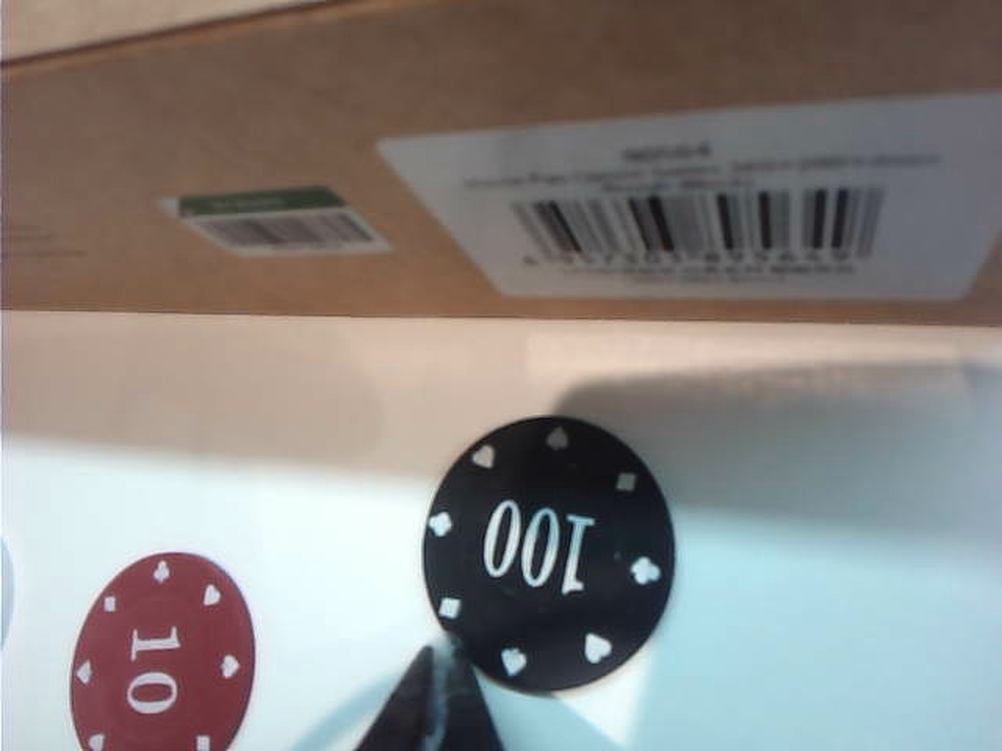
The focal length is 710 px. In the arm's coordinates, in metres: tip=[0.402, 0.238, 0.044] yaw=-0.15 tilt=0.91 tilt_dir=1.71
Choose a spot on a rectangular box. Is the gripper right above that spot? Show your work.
Rectangular box: at (501, 157)
Spot straight below the gripper: (481, 645)
Gap right in the picture ≈ 0.021 m
Gap up in the picture ≈ 0.051 m
Picture right, in the arm's axes = (cos(yaw), sin(yaw)) = (cos(-0.15), sin(-0.15)) = (0.989, -0.149)
Picture up, in the arm's axes = (-sin(yaw), cos(yaw)) = (0.149, 0.989)
Move = gap right * picture right + gap up * picture up = 0.021 * (0.989, -0.149) + 0.051 * (0.149, 0.989) = (0.028, 0.047) m
Target = tip + move = (0.402, 0.238) + (0.028, 0.047) = (0.430, 0.285) m
Length of the move = sqrt(0.028^2 + 0.047^2) = 0.055 m
Lined up (within 0.02 m)? 0.055 >= 0.02, so no
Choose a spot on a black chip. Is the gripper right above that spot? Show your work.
Black chip: at (547, 549)
Spot straight below the gripper: (481, 645)
Gap right in the picture ≈ 0.010 m
Gap up in the picture ≈ 0.014 m
Picture right, in the arm's axes = (cos(yaw), sin(yaw)) = (cos(-0.15), sin(-0.15)) = (0.989, -0.149)
Picture up, in the arm's axes = (-sin(yaw), cos(yaw)) = (0.149, 0.989)
Move = gap right * picture right + gap up * picture up = 0.010 * (0.989, -0.149) + 0.014 * (0.149, 0.989) = (0.012, 0.012) m
Target = tip + move = (0.402, 0.238) + (0.012, 0.012) = (0.414, 0.250) m
Length of the move = sqrt(0.012^2 + 0.012^2) = 0.017 m
Lined up (within 0.02 m)? 0.017 < 0.02, so yes
